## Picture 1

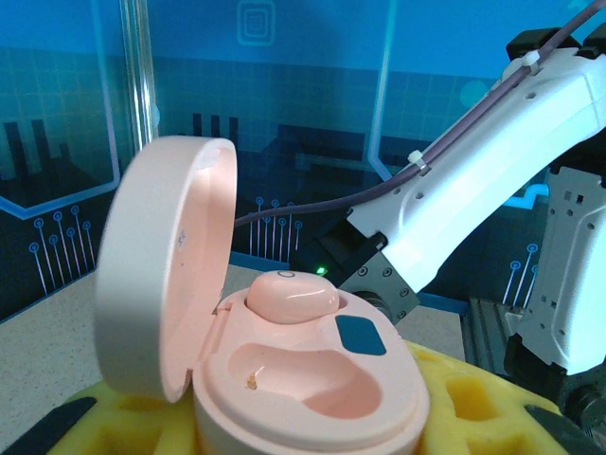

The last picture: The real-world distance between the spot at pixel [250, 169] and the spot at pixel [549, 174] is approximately 57.3 centimeters.
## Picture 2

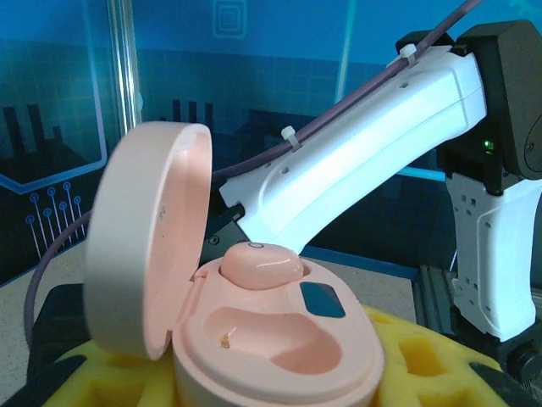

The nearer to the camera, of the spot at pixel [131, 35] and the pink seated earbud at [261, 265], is the pink seated earbud at [261, 265].
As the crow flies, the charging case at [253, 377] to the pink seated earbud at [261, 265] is 3.4 centimeters.
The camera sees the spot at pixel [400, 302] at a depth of 60.8 centimeters.
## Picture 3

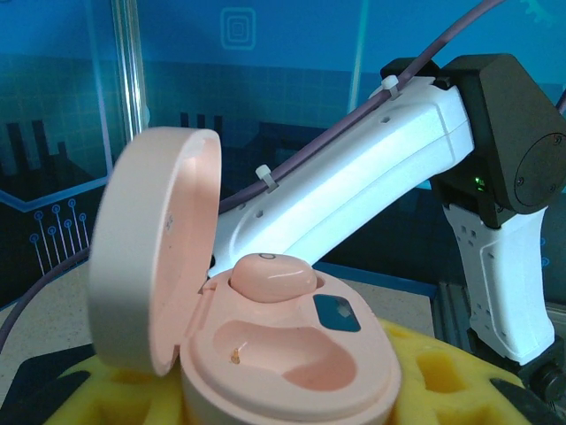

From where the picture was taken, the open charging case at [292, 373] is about 6.7 centimeters away.
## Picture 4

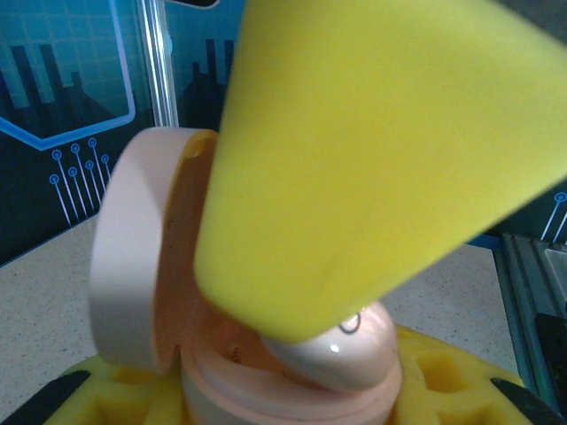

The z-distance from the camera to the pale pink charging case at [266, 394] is 4.6 centimeters.
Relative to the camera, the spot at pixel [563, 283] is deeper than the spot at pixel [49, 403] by 45.3 centimeters.
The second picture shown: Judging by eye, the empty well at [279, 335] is 7.1 centimeters from the camera.
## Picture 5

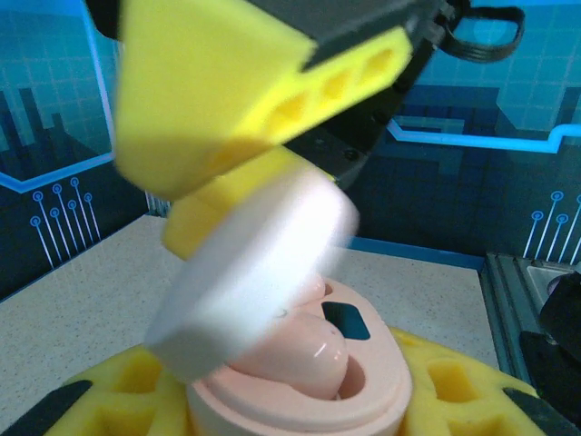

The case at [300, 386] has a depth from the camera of 5.3 centimeters.
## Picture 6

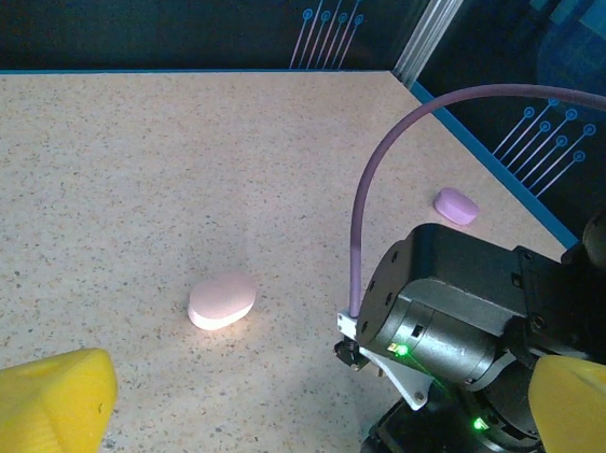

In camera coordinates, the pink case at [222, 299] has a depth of 35.4 centimeters.
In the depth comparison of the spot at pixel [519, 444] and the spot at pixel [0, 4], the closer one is the spot at pixel [519, 444].
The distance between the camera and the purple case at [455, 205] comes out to 55.8 centimeters.
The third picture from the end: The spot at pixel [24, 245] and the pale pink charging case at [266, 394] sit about 68.0 centimeters from each other.
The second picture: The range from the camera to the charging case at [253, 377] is 5.7 centimeters.
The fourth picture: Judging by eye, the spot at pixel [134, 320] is 4.5 centimeters from the camera.
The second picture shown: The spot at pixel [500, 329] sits 34.2 centimeters from the camera.
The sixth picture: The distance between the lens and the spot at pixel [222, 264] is 40.7 centimeters.
